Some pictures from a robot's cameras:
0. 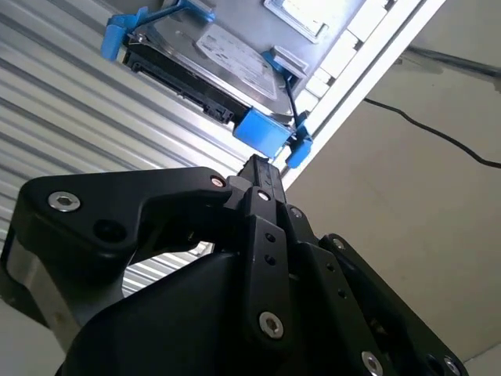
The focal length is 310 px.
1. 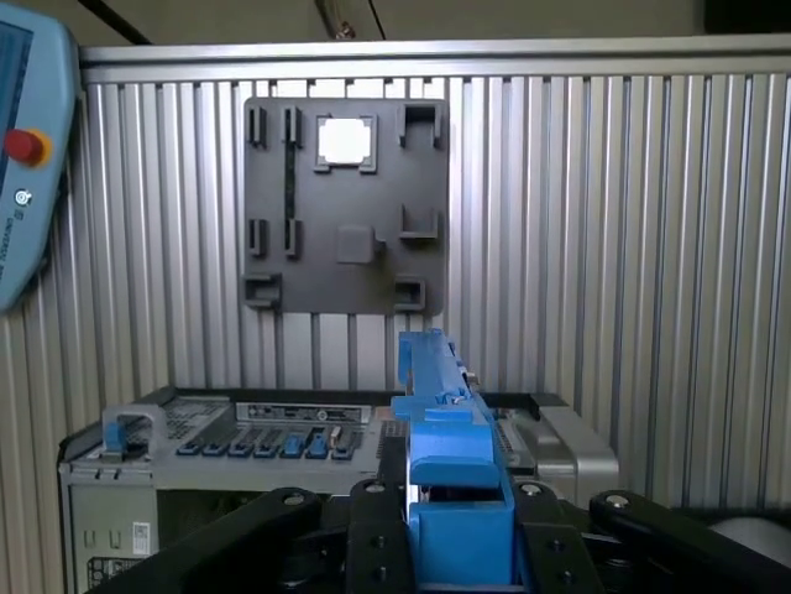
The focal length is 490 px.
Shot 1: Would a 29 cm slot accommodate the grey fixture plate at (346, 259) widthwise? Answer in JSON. {"answer": true}
